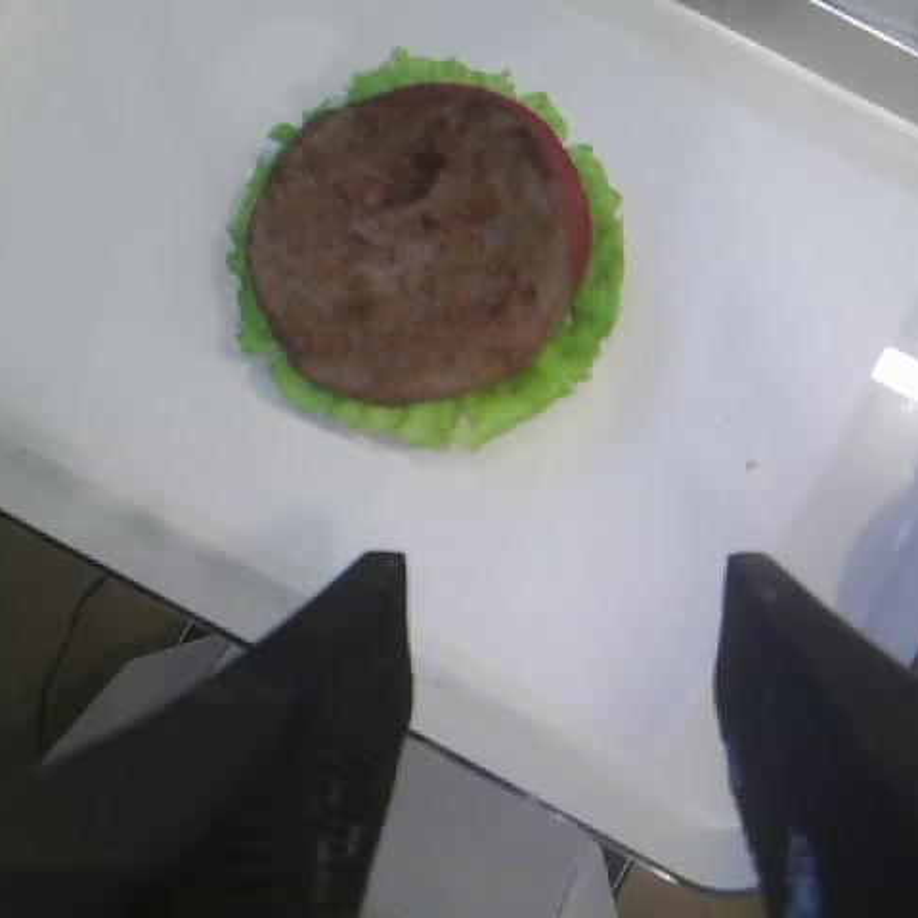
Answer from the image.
Operator: Which way is the brown patty located at [412, 247] from the fingertips, left or right, and how far? Tell me briefly.
Robot: 42 mm left to line up with the brown patty located at [412, 247].
Operator: What's the along-axis gap between the gripper tips and the brown patty located at [412, 247]? Tell me briefly.
Robot: That'd be 156 mm.
Operator: In the wrist camera's image, what's the vertical gap between the brown patty located at [412, 247] and the gripper's pointing direction? Tell me briefly.
Robot: The brown patty located at [412, 247] is 20 mm up.
